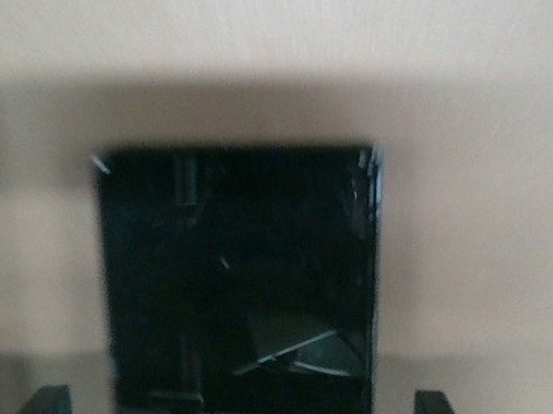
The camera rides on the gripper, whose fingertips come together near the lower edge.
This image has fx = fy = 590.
what correction lines the end effector up with the phone at column 242, row 248? horizontal and vertical
Roughly is fine. Answer in a sentence.
To center the phone at column 242, row 248 on the tool axis, the gripper moves 0 cm left and 5 cm up.
Guess how far the phone at column 242, row 248 is from the lens. Roughly is fine. Answer in a sentence.
In this image, the depth of the phone at column 242, row 248 is roughly 15 cm.
